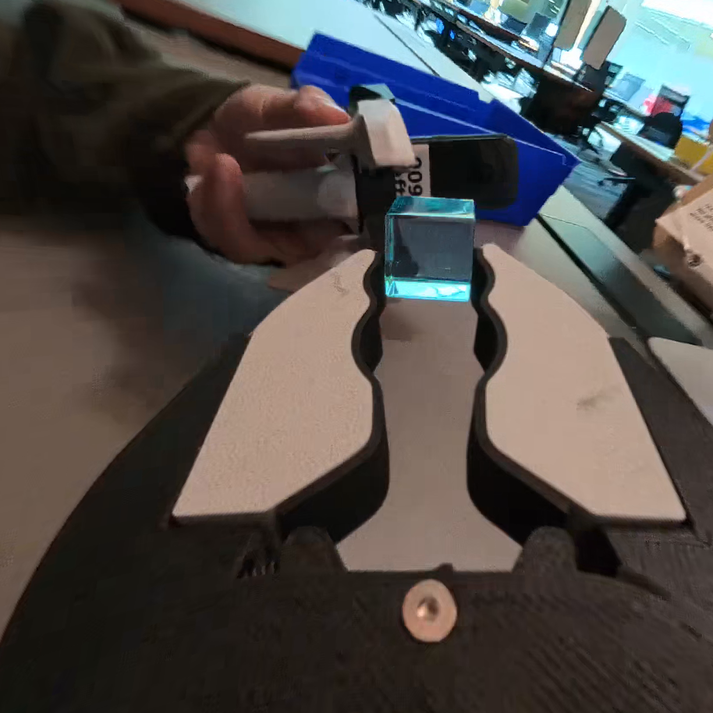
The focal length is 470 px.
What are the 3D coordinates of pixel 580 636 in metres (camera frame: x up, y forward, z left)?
(-0.028, 0.050, -0.024)

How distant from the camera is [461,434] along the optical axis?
0.896ft

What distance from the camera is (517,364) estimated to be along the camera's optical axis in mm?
85

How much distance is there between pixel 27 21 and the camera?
9.67 inches

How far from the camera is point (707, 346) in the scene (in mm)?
474

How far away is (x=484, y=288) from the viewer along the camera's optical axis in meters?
0.107

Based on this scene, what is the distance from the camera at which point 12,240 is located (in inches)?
10.92

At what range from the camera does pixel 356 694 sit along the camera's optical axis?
0.050 m

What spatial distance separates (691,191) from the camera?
36.0cm

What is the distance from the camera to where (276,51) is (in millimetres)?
667
